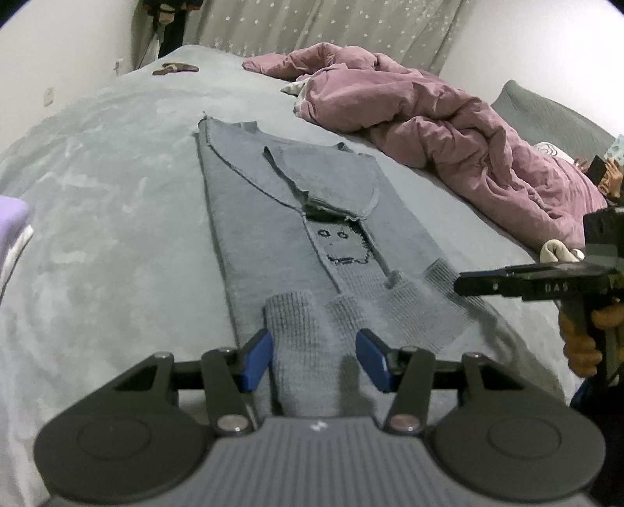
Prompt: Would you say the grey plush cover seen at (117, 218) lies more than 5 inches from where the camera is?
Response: Yes.

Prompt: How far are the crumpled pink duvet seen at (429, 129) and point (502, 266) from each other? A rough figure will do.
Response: 12 inches.

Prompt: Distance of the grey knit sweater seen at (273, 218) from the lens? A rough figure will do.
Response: 11 inches.

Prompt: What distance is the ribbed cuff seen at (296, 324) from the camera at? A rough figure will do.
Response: 7 inches.

